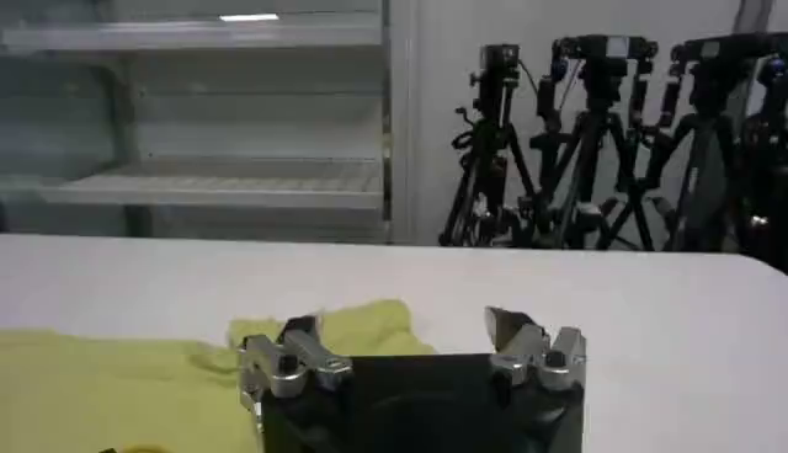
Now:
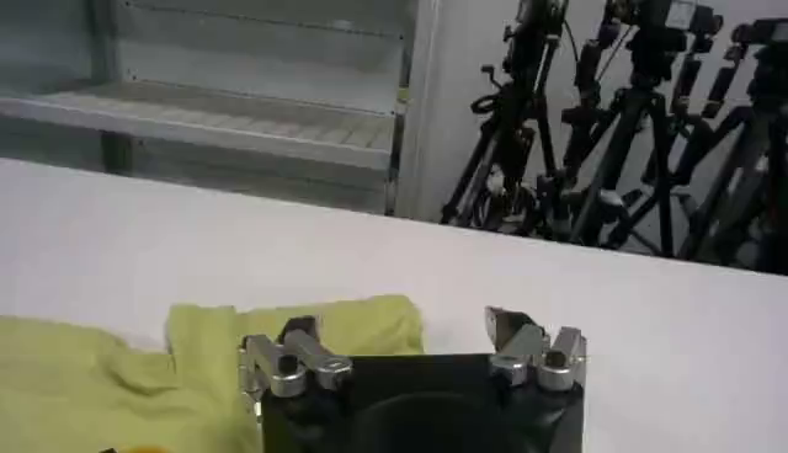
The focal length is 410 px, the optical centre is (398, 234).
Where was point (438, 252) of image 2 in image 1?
[422, 267]
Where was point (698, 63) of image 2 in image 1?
[645, 82]
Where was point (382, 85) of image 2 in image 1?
[367, 135]
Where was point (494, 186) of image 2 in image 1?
[480, 211]
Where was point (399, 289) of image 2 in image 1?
[397, 296]
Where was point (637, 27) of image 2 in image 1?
[584, 60]
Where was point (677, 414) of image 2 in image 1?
[598, 355]
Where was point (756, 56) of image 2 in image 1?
[691, 71]
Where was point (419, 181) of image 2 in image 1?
[414, 216]
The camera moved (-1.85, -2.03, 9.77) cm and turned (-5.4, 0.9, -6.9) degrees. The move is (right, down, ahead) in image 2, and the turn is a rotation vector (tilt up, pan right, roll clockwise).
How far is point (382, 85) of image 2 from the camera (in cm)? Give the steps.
In image 1: (367, 135)
Lens distortion: small
Without the rotation = (367, 135) rotated by (5.4, -0.9, 6.9) degrees = (374, 89)
Parallax in x = 374 − 382 = -8 px, too small to triangulate
Depth by eye ≈ 112.8 cm
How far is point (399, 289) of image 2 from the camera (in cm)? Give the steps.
In image 1: (397, 296)
Lens distortion: small
Without the rotation = (397, 296) rotated by (5.4, -0.9, 6.9) degrees = (386, 256)
Parallax in y = 256 − 289 = -33 px
Pixels from centre = 256 − 234 = 22 px
Depth = (focal length × move down − pixels from centre × move ahead) / parallax = (410 × (-2.03) − 22 × 9.77) / (-33) = (-832.3 − 214.94) / (-33) = -1047.24 / (-33) = 31.7 cm
